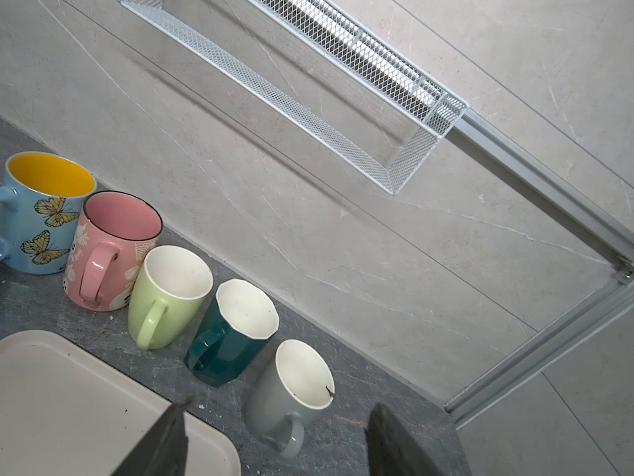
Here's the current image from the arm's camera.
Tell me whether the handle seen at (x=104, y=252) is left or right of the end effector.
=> Left for the handle seen at (x=104, y=252).
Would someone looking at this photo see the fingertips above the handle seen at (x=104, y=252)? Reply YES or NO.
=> NO.
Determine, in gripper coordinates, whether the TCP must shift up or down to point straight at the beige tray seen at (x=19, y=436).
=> You'd move down.
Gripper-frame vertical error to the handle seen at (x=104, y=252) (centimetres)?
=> You'd move 6.0 cm down.
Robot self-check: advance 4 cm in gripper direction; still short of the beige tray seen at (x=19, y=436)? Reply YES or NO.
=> YES
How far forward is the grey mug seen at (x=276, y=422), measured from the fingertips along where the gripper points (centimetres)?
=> Still 15.8 cm.
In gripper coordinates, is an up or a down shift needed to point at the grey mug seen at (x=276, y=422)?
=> Move the gripper down.
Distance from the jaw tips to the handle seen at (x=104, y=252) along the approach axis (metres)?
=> Roughly 0.207 m.
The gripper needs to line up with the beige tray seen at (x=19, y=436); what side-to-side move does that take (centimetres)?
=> About 22.4 cm left.
